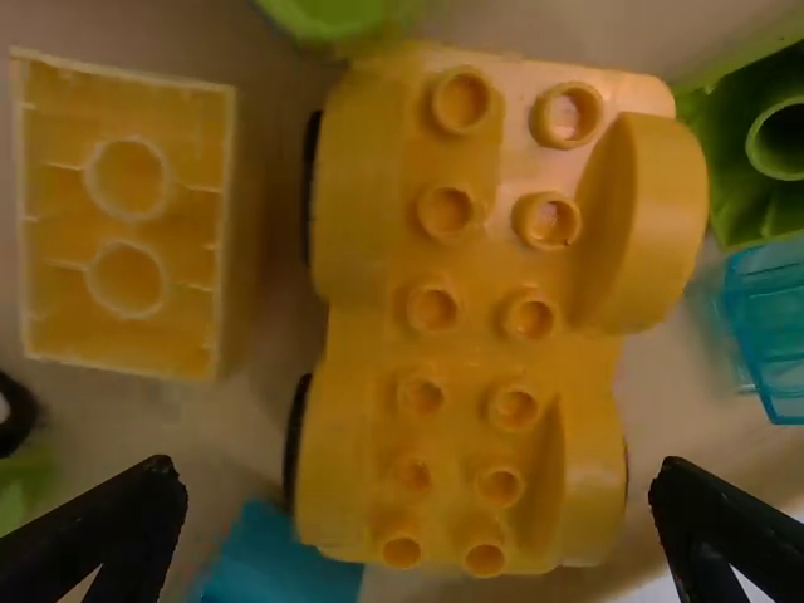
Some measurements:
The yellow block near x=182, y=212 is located 64 mm from the end effector's fingertips.
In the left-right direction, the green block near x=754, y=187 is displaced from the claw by 63 mm right.
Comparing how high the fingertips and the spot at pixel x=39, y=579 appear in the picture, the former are higher.
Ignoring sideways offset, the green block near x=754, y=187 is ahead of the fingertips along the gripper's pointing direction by 21 mm.
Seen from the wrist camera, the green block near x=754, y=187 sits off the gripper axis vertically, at 53 mm up.
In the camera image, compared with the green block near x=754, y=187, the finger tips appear lower.
